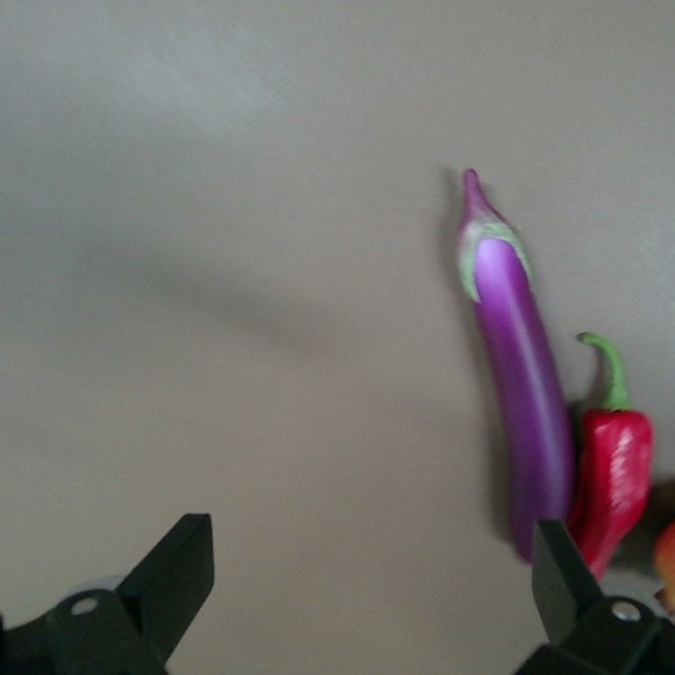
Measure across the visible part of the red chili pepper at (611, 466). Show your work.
Actual size ~ 14.2 cm
Endpoints: (605, 570), (619, 356)
Apparent size = sqrt((619 - 605)**2 + (570 - 356)**2) = 214 px
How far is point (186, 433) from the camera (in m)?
0.371
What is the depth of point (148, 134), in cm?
32.8
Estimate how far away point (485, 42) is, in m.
0.309
